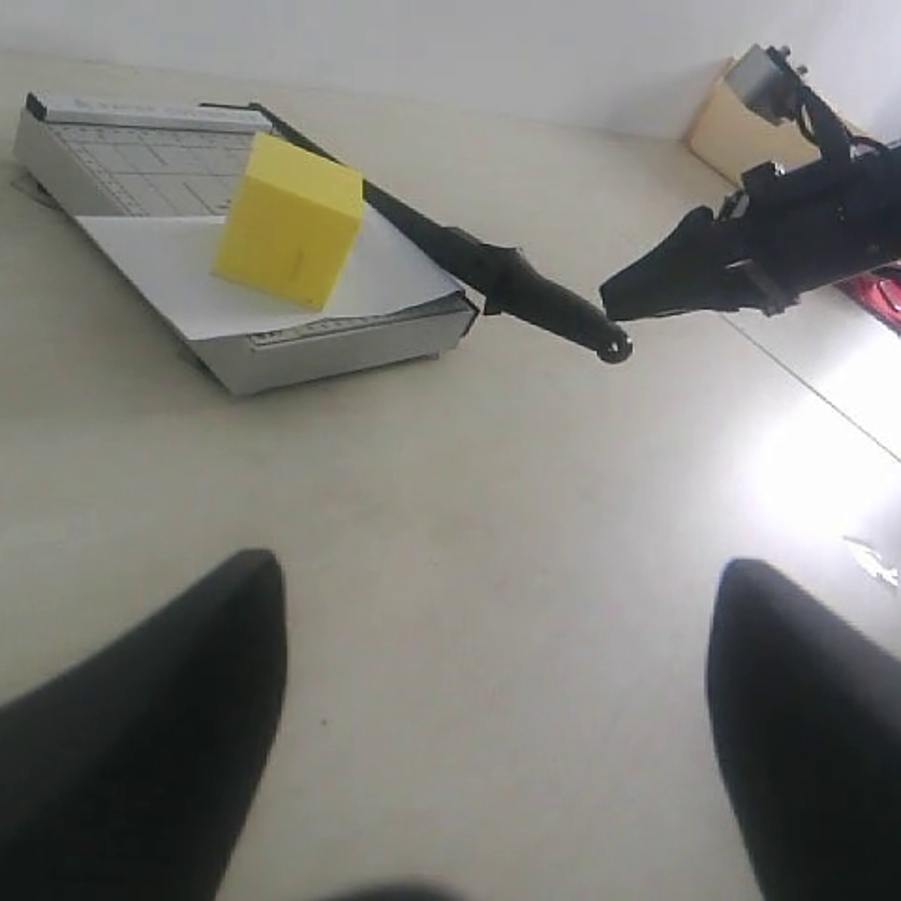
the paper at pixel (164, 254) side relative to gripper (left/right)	Left
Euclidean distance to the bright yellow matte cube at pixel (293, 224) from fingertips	37.2 centimeters
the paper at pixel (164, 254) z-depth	46.6 centimeters
